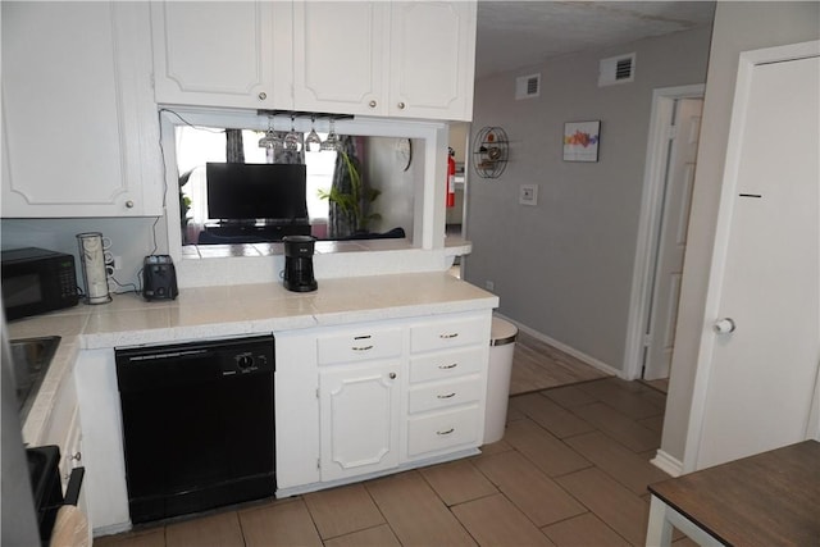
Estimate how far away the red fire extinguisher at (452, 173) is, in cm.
328.3
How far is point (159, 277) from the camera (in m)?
2.332
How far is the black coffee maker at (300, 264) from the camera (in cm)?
256.6
